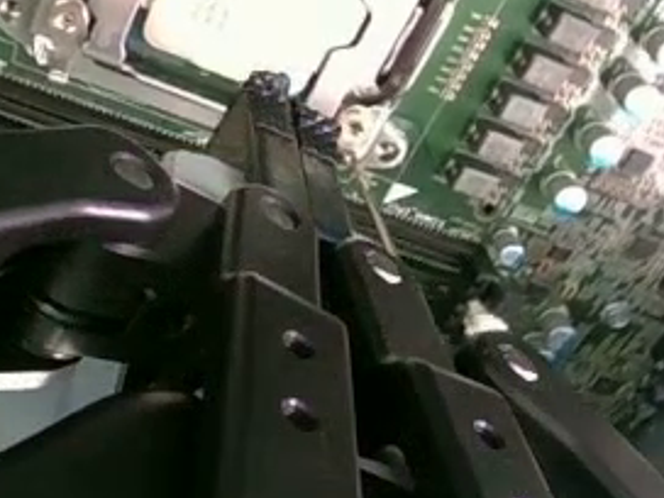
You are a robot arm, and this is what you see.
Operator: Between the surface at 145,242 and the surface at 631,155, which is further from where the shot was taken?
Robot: the surface at 631,155
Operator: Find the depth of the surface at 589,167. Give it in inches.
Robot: 9.7 in
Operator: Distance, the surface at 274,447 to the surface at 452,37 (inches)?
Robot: 6.3 in
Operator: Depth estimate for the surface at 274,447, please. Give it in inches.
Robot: 3.1 in
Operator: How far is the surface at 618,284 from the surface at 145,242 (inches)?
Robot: 7.4 in
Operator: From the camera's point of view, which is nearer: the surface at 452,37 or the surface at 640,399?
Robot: the surface at 452,37
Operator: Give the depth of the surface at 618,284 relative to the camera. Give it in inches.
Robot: 10.6 in
